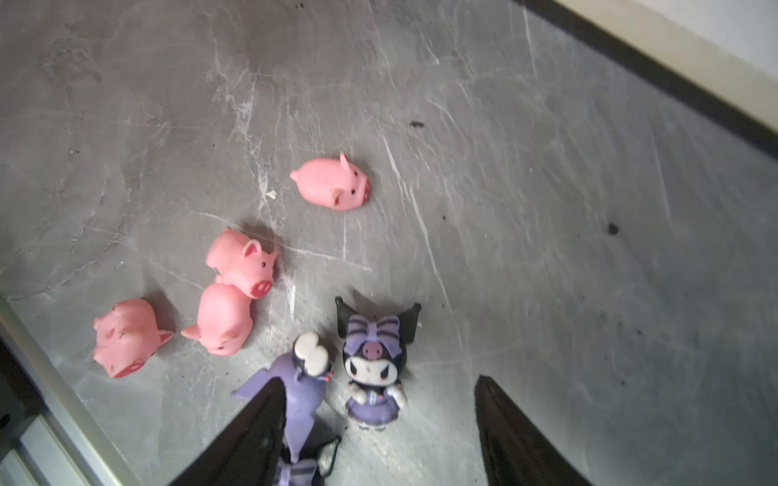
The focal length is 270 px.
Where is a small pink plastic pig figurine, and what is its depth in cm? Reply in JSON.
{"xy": [131, 338], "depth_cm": 17.1}
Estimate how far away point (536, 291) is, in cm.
17.4
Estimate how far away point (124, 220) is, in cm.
21.3
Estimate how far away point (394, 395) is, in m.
0.16
